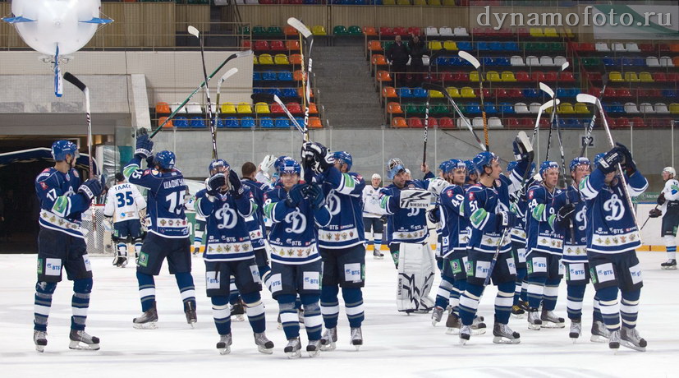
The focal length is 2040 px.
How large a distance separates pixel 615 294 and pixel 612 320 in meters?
0.19

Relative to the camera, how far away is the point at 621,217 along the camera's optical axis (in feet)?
47.0

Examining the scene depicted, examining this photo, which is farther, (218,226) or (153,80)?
(153,80)

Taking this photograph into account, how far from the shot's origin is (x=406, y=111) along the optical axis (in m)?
43.8

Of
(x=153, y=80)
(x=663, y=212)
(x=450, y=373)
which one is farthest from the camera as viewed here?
(x=153, y=80)

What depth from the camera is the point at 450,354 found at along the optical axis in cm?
1441

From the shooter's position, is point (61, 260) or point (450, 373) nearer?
point (450, 373)

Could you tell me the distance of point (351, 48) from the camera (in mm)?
50719

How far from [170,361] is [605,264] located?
10.2 feet

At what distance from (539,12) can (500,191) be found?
3487 cm

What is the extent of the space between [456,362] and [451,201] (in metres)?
2.52

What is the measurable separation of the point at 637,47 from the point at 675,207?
17.4 metres

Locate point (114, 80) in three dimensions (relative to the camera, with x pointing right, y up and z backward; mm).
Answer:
(-4866, 2353, -44219)

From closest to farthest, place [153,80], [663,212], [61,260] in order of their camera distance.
1. [61,260]
2. [663,212]
3. [153,80]

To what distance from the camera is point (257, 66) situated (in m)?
47.5

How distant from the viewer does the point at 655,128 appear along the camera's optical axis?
37.5m

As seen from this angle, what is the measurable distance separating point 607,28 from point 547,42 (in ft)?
6.03

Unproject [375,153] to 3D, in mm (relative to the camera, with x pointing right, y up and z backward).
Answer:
(650, 643, -36781)

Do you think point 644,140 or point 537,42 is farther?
point 537,42

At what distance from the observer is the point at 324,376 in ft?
40.6

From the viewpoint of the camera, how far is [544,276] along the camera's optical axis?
17.4 metres

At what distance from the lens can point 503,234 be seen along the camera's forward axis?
1507 centimetres

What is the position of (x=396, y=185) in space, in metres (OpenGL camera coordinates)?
(0.53, 0.03, -18.78)
